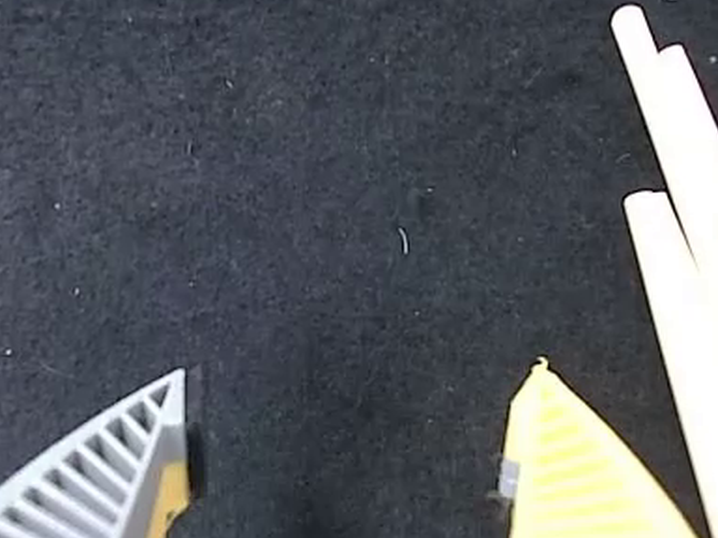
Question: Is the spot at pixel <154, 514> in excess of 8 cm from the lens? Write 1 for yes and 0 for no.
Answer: 1

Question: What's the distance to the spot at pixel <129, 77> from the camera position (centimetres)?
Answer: 17.1

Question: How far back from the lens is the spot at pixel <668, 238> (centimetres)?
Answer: 16.0

